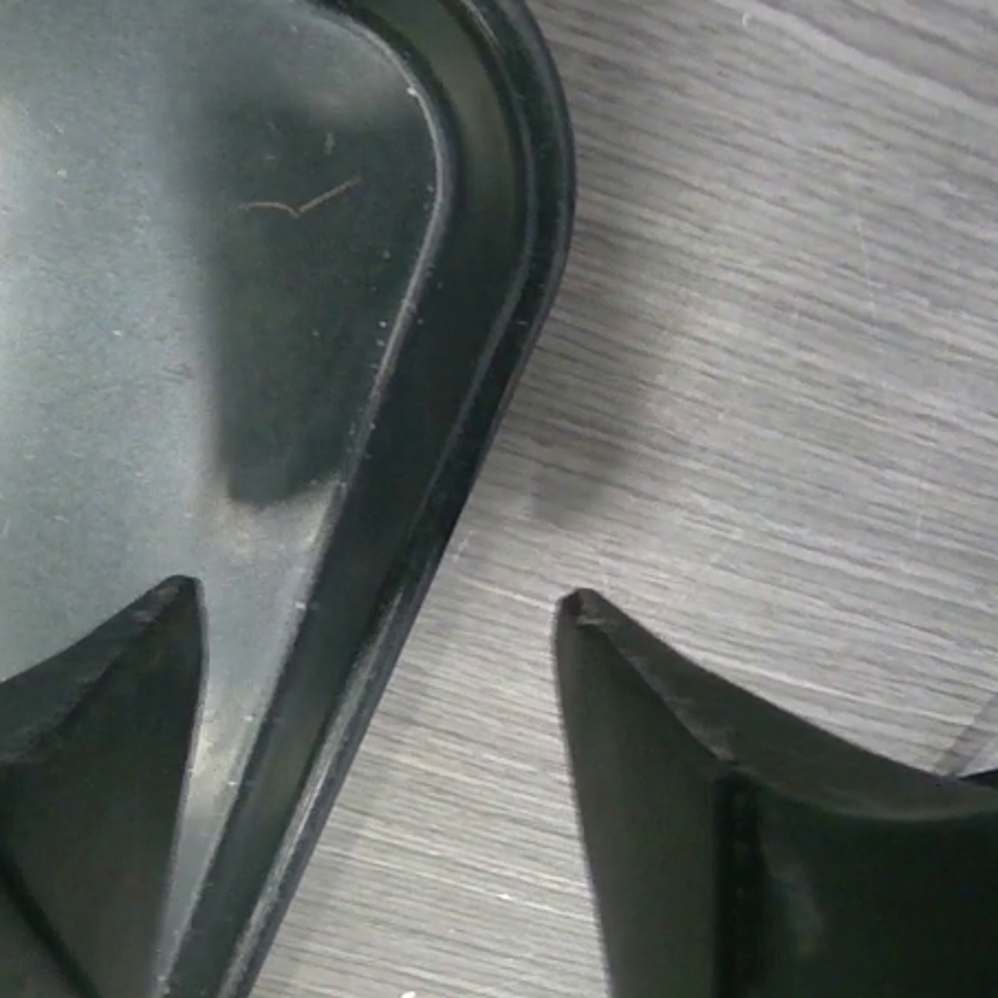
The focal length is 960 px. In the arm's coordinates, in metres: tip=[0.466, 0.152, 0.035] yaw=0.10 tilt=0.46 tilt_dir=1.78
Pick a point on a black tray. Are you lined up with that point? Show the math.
Black tray: at (20, 256)
Going straight down, the gripper lands at: (385, 548)
Gap right in the picture: about -0.056 m
Gap up in the picture: about 0.051 m
Picture right, in the arm's axes = (cos(yaw), sin(yaw)) = (cos(0.10), sin(0.10)) = (0.995, 0.100)
Picture up, in the arm's axes = (-sin(yaw), cos(yaw)) = (-0.100, 0.995)
Move = gap right * picture right + gap up * picture up = -0.056 * (0.995, 0.100) + 0.051 * (-0.100, 0.995) = (-0.061, 0.045) m
New position = tip + move = (0.466, 0.152) + (-0.061, 0.045) = (0.405, 0.197) m
Length of the move = sqrt((-0.061)^2 + 0.045^2) = 0.076 m
Lined up (within 0.02 m)? 0.076 >= 0.02, so no
